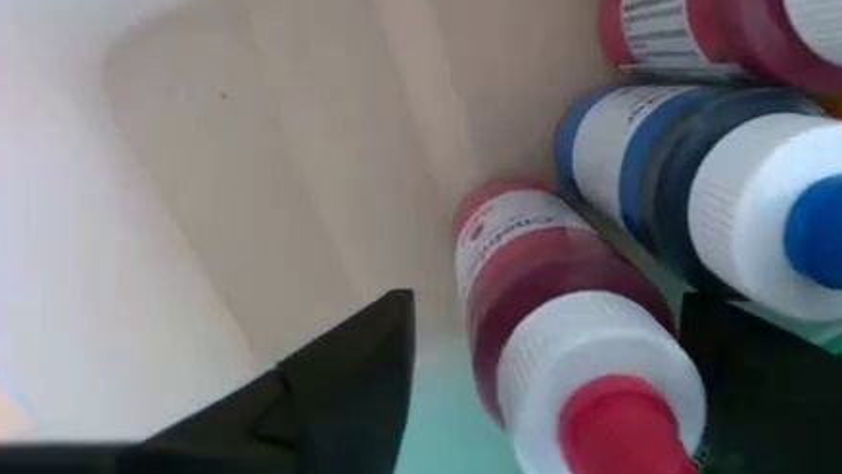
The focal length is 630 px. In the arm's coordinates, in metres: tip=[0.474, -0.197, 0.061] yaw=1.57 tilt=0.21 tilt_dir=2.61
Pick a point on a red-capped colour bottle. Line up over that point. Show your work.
Red-capped colour bottle: pixel (568, 350)
Where the gripper would land: (556, 320)
Error right in the picture ≈ -0.005 m
Error up in the picture ≈ 0.007 m, ignoring height (the point only appears below the landing spot because of the viewpoint)
Picture right, in the arm's axes = (cos(yaw), sin(yaw)) = (cos(1.57), sin(1.57)) = (0.001, 1.000)
Picture up, in the arm's axes = (-sin(yaw), cos(yaw)) = (-1.000, 0.001)
Move = error right × picture right + error up × picture up = -0.005 × (0.001, 1.000) + 0.007 × (-1.000, 0.001) = (-0.007, -0.005) m
New position = tip + move = (0.474, -0.197) + (-0.007, -0.005) = (0.467, -0.202) m
Length of the move = √((-0.007)² + (-0.005)²) = 0.009 m
Lined up to begin with (within 0.02 m)? 0.009 < 0.02, so yes
